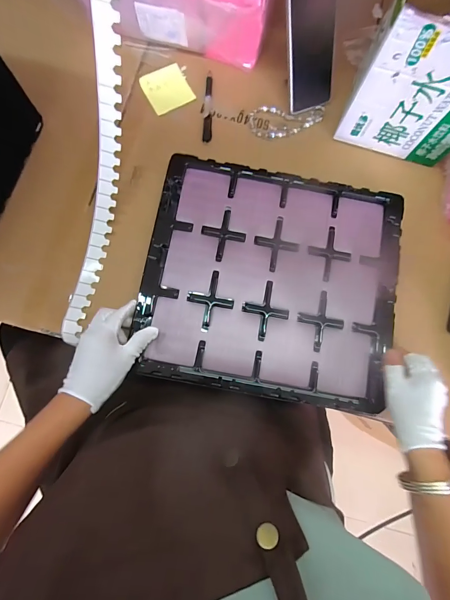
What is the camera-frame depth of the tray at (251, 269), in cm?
46.6
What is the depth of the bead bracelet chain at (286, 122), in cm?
54.1
